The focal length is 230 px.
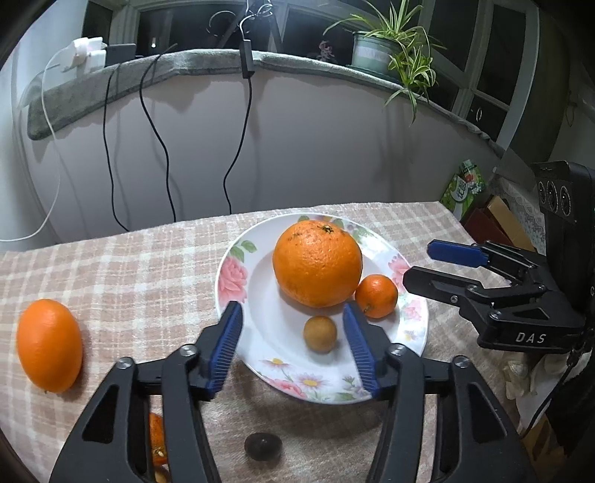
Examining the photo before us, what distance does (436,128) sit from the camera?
1.579 feet

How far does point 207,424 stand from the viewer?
114mm

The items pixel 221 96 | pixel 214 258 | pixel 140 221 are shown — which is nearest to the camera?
pixel 214 258

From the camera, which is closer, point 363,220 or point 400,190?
point 363,220

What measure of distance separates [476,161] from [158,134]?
103.6 cm

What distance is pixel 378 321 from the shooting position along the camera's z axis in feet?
0.611

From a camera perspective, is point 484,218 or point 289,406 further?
point 484,218

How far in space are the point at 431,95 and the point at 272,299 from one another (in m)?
1.860

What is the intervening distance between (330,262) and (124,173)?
400mm

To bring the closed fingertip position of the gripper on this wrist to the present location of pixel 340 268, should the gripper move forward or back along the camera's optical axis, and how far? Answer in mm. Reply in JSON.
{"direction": "forward", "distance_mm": 30}

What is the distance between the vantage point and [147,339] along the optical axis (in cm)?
14.7

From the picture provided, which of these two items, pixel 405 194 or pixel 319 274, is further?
pixel 405 194

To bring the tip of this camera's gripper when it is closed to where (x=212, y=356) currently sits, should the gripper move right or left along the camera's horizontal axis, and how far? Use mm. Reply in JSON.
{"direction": "left", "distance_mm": 30}

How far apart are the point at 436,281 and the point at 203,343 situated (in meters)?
0.137

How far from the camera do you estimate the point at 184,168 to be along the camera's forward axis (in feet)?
1.214

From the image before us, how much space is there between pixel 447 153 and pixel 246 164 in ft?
2.041

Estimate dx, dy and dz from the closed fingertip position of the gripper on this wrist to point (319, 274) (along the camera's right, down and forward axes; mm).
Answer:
(19, -16, 26)

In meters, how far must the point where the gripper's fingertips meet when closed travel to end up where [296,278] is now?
0.033

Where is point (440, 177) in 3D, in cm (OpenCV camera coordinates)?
(50.1, -23.9, 63.6)

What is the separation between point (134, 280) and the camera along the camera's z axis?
0.180 meters

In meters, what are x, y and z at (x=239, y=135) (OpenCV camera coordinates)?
(-0.096, -0.199, 0.364)

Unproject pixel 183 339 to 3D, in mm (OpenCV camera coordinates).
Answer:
(-87, 73, 155)

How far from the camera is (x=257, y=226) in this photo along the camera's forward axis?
21.2 cm

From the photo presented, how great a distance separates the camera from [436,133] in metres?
0.496

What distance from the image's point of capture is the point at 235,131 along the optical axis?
357mm

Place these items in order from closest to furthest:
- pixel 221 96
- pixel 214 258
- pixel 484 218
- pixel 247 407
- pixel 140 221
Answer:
pixel 247 407, pixel 214 258, pixel 221 96, pixel 140 221, pixel 484 218

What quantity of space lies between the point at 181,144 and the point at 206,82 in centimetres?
11.8
